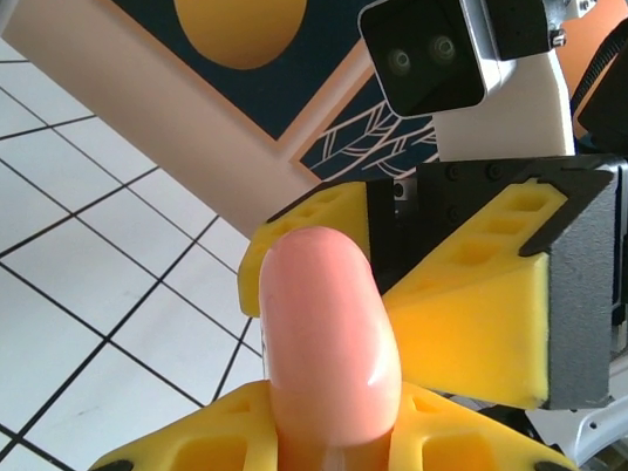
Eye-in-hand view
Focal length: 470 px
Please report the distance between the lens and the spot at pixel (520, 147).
around 154mm
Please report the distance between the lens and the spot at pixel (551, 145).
around 149mm
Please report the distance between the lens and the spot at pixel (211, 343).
around 439mm
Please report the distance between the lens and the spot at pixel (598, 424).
around 377mm
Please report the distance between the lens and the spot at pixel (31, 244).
around 381mm
